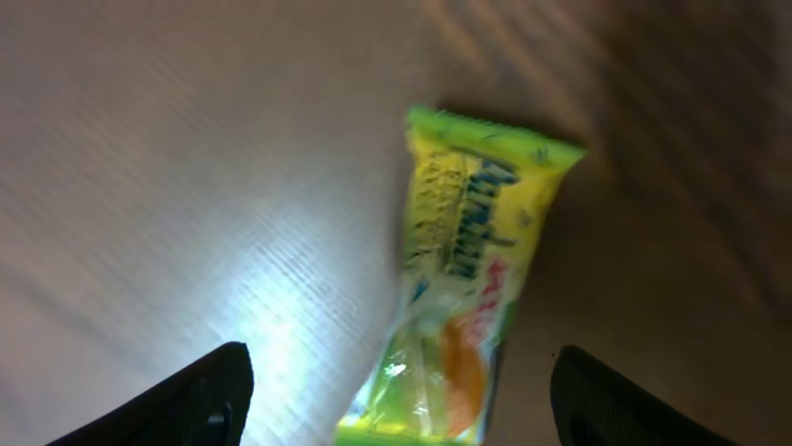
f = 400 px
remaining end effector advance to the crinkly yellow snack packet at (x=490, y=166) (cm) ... 5.1
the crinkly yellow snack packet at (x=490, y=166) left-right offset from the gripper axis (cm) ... right 3.0
